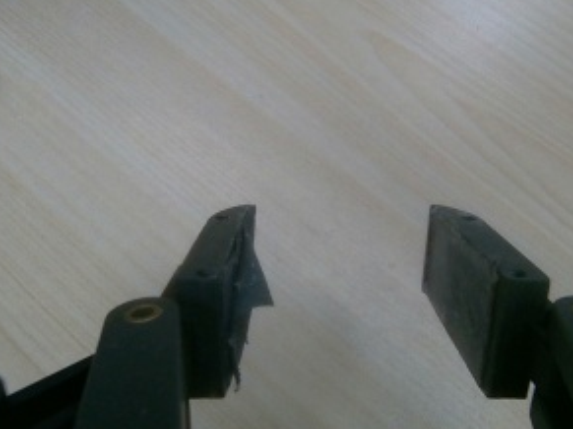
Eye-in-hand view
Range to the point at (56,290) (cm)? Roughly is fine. Roughly 15 cm.
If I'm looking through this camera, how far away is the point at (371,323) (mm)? It's 155 mm away.
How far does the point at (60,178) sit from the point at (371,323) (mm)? It comes to 128 mm.
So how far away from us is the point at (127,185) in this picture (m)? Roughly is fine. Estimated at 0.16 m.
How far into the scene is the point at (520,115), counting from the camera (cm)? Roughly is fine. It's about 19 cm away.
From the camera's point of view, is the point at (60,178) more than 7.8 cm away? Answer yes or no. Yes
